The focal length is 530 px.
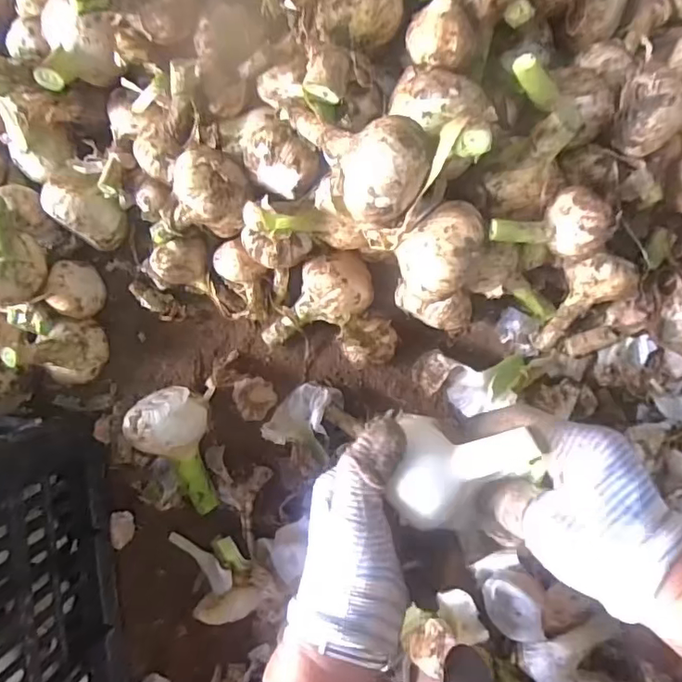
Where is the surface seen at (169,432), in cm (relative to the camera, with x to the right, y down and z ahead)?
(-12.9, 6.9, 39.8)

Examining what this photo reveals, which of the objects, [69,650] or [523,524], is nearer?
[523,524]

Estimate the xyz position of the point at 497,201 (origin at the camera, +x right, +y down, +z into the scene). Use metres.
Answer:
(0.103, -0.092, 0.350)

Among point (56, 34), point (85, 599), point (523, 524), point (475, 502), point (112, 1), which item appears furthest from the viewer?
point (85, 599)

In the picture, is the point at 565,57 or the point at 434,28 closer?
the point at 434,28

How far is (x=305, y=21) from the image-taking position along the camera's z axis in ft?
1.033

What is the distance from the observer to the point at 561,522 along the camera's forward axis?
0.251 m

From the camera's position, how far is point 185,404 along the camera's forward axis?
404 millimetres

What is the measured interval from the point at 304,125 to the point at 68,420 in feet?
0.998

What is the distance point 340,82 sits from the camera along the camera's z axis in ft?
1.070

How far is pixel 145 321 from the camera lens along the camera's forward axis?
1.510 feet

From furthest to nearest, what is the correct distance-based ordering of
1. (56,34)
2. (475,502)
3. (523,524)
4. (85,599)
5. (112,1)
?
(85,599)
(56,34)
(112,1)
(475,502)
(523,524)

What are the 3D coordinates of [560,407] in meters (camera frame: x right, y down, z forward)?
(0.164, 0.050, 0.397)

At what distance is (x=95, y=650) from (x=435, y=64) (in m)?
0.518

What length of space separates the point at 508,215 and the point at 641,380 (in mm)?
175

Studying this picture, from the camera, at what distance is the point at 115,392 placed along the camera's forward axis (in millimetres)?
461

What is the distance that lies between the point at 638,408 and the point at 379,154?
0.291m

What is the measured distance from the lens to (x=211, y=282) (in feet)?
1.426

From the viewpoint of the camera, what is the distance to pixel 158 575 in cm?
47.6

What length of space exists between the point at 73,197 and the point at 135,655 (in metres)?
0.394

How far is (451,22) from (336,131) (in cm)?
9.4

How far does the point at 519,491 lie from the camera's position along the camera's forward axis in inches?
11.02

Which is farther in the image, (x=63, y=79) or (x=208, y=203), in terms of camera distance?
(x=63, y=79)
